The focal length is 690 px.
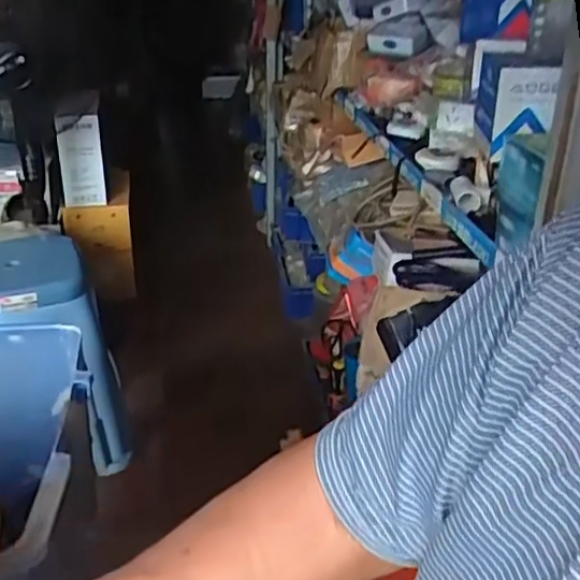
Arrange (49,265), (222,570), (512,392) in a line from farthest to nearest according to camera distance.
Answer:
(49,265) → (222,570) → (512,392)

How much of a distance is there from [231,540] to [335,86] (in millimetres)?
1233

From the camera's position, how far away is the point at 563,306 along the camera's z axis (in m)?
0.284

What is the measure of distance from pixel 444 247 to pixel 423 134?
198 mm

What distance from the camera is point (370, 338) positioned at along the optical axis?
0.999 metres

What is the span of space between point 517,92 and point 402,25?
677mm

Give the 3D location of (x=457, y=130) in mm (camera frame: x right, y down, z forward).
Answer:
(237, -226, 980)

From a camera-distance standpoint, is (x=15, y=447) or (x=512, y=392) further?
(x=15, y=447)

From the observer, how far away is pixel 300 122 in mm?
2059

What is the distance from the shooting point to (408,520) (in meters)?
0.363

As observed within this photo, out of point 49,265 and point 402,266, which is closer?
point 402,266

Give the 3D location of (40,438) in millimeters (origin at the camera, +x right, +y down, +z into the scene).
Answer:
(-327, 195, 911)

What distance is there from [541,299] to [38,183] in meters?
2.011

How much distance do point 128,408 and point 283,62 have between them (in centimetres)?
135.9

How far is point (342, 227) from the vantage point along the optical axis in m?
1.483

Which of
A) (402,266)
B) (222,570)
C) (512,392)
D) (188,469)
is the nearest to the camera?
(512,392)

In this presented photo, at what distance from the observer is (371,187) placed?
1.439m

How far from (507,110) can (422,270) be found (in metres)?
0.363

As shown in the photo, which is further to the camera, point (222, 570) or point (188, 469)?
point (188, 469)

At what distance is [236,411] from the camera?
6.864 ft

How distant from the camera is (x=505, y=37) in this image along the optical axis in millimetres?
793

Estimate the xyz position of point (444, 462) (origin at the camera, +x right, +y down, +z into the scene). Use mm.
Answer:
(74, 82, 333)

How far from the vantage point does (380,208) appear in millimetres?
1327
